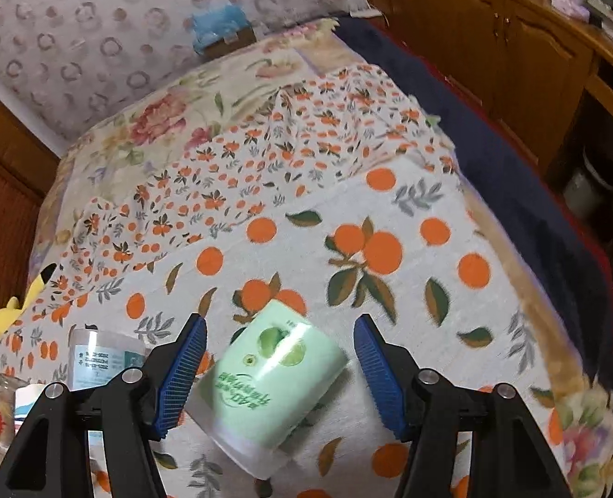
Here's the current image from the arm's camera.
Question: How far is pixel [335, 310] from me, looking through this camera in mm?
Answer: approximately 159 mm

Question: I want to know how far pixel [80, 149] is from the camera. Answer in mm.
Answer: approximately 893 mm

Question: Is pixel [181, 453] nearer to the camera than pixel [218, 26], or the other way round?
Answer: pixel [181, 453]

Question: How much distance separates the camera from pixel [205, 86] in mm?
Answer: approximately 856 mm

